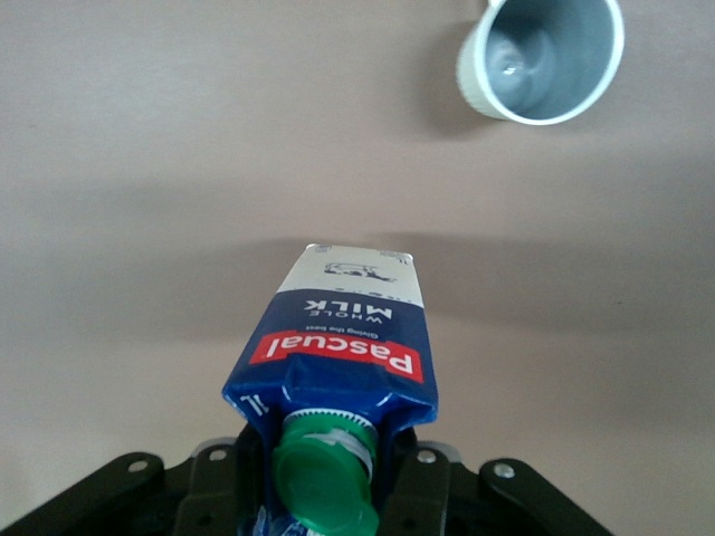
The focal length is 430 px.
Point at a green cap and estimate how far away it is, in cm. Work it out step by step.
Position in the image: (321, 480)
Edges: (272, 475), (369, 471)
Span in the image = sqrt((369 - 272)^2 + (475 - 471)^2) = 97 px
Physical span: about 2.8 cm
Depth = focal length * physical span / span in the image = 430 * 2.8 / 97 = 12.4 cm
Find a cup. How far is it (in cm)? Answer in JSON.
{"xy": [540, 60], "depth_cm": 32.8}
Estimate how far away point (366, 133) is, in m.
0.361
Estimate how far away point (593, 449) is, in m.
0.450
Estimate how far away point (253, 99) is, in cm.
35.8
